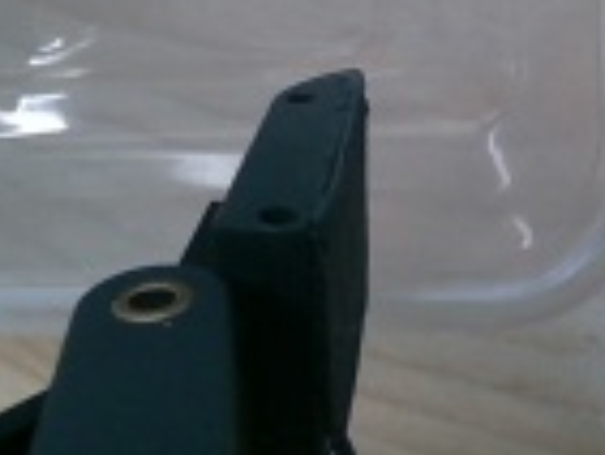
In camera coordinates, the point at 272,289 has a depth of 7.5 centimetres.
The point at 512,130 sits 15.5 centimetres from the camera.
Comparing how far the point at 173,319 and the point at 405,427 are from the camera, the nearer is the point at 173,319.
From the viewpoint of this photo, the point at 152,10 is 18.9 centimetres away.
